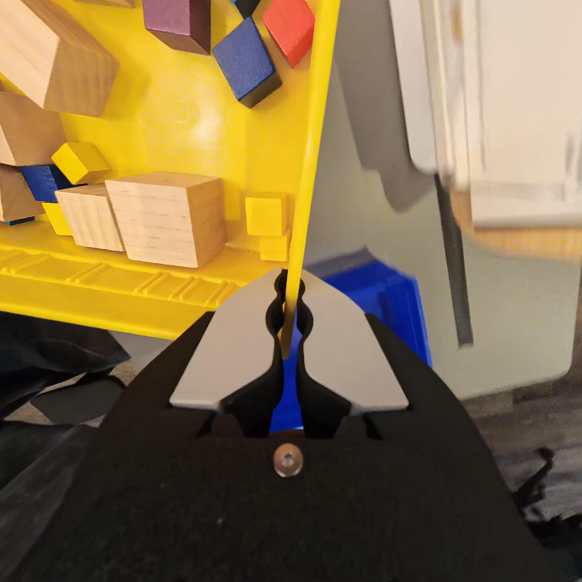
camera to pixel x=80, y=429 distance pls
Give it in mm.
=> about 489 mm
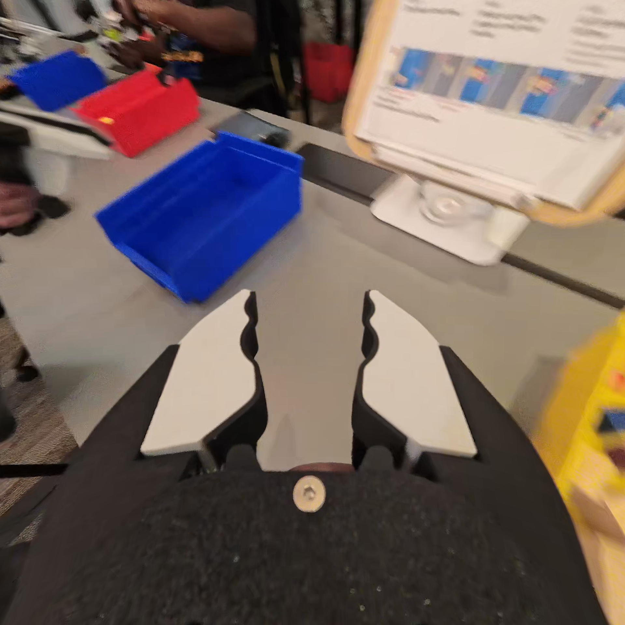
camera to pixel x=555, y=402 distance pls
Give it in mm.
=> about 279 mm
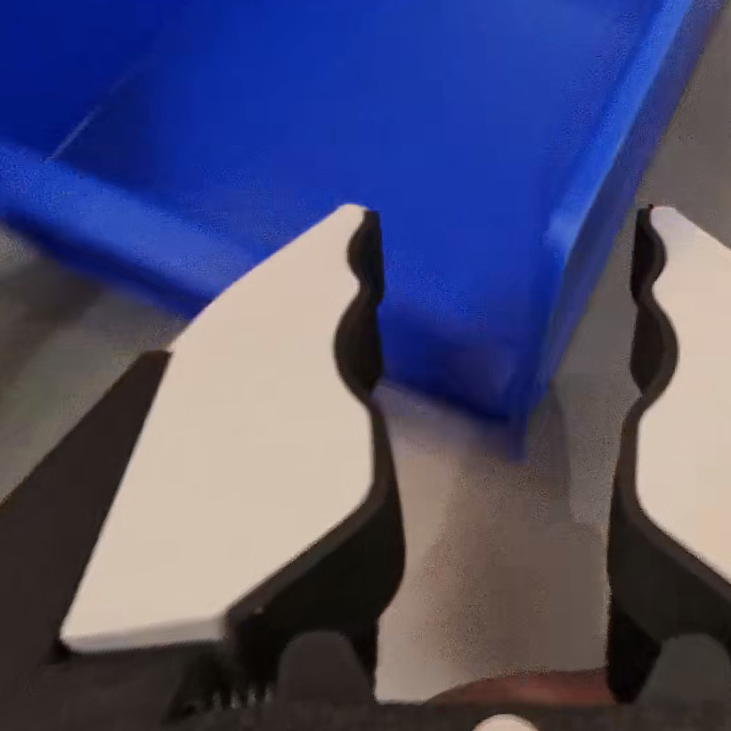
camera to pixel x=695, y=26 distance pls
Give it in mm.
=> about 139 mm
